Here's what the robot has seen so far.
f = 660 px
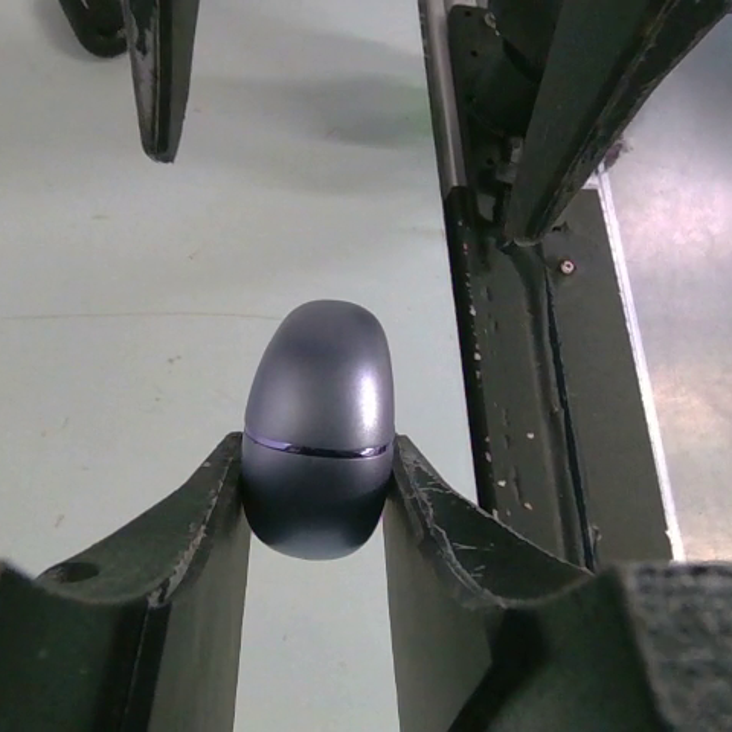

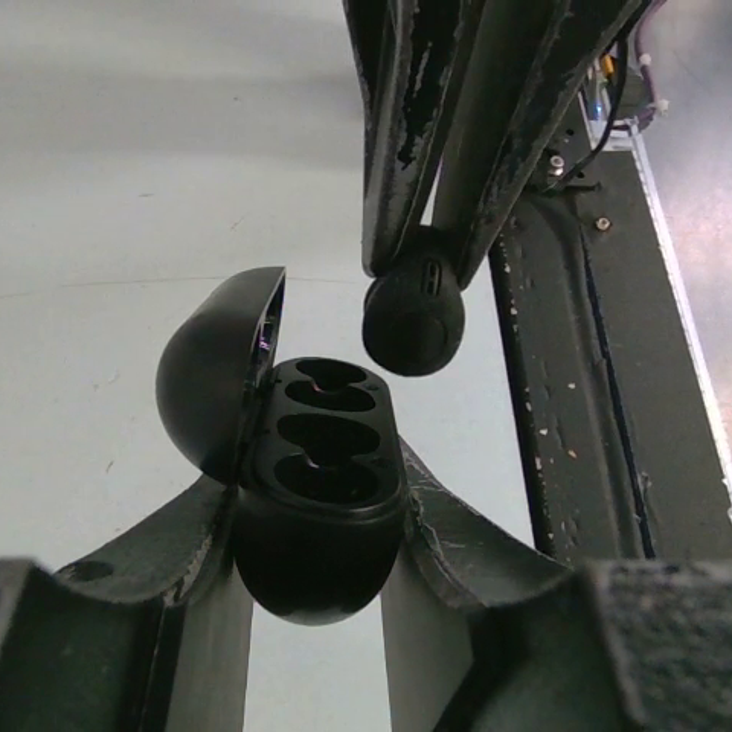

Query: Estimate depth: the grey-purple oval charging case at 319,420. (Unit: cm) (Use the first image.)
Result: The depth is 11.1 centimetres.
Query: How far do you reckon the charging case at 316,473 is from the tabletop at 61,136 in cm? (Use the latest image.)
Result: I get 43.8 centimetres.
